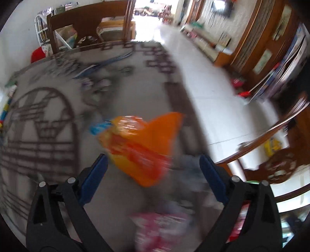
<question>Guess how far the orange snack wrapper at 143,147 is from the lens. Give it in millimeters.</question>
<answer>~126 mm.</answer>
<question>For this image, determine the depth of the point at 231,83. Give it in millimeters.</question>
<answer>~1712 mm.</answer>
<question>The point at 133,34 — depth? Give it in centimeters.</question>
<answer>~141.2 cm.</answer>
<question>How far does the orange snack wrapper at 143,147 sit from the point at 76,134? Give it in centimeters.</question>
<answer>~14.6 cm.</answer>
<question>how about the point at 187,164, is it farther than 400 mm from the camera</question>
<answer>No.</answer>
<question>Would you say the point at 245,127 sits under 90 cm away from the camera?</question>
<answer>No.</answer>
